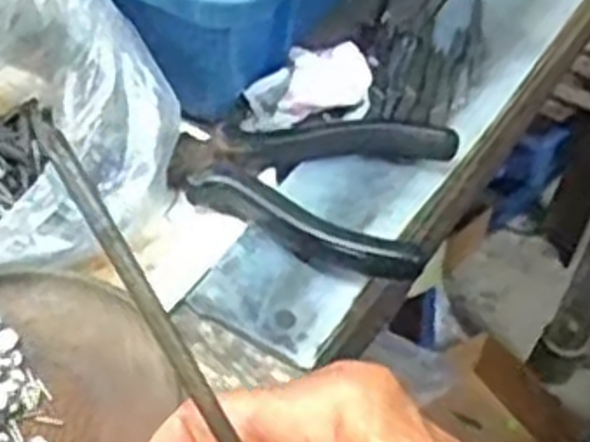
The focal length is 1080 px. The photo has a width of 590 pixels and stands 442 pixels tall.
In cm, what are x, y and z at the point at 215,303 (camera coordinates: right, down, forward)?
(-2.9, 2.9, 38.4)

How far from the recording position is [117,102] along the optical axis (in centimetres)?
40.7

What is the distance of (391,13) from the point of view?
1.698 feet

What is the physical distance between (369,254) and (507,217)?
37.64 inches

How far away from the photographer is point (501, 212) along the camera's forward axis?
4.282ft

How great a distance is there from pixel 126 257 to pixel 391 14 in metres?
0.317

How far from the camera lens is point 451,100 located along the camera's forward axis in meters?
0.469

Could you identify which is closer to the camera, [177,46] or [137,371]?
[137,371]

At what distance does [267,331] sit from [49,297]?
0.077 meters

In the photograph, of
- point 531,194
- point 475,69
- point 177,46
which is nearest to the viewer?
point 177,46

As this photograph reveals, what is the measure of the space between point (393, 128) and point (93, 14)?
0.412 feet

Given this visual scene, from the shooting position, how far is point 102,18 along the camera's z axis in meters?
0.409

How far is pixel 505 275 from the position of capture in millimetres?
1321

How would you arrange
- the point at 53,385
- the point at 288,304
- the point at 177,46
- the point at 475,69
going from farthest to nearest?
the point at 475,69
the point at 177,46
the point at 288,304
the point at 53,385

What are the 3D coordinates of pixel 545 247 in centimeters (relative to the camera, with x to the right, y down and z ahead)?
(30.1, 3.2, 132.8)

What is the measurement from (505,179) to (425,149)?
0.886 m

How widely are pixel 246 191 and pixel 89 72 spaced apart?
75 mm

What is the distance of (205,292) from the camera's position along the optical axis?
0.387 metres

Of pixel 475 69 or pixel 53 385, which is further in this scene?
pixel 475 69

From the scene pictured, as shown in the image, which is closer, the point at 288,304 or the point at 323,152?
the point at 288,304

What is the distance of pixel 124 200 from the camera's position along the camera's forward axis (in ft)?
1.298

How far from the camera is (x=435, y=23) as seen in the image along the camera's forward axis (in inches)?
19.87

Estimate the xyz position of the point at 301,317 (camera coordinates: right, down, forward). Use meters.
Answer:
(0.002, 0.034, 0.383)
